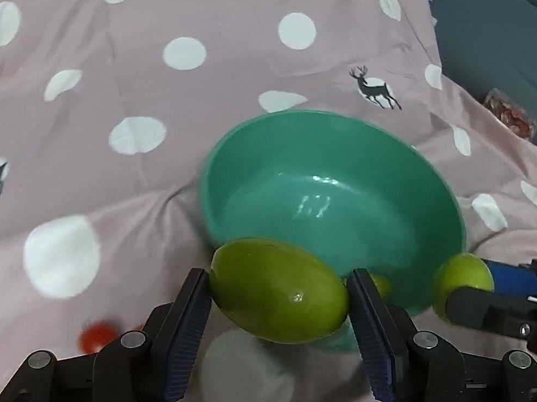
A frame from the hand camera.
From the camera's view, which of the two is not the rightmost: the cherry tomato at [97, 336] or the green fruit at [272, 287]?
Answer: The cherry tomato.
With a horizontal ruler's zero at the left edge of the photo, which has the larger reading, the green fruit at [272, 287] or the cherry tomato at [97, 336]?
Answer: The green fruit.
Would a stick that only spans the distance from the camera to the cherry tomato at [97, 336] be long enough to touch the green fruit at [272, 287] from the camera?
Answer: Yes.
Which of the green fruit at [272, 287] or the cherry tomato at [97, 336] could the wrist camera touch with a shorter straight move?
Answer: The green fruit.
